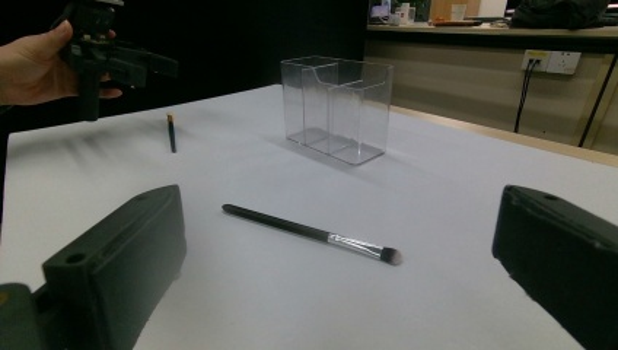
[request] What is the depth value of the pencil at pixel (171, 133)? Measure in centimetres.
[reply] Its depth is about 43.5 centimetres.
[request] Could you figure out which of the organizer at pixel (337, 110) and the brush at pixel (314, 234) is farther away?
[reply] The organizer.
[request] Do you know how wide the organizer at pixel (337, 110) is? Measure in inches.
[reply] Roughly 5.2 inches.
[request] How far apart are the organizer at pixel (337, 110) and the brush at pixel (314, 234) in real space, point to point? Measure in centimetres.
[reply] Roughly 15.2 centimetres in a straight line.
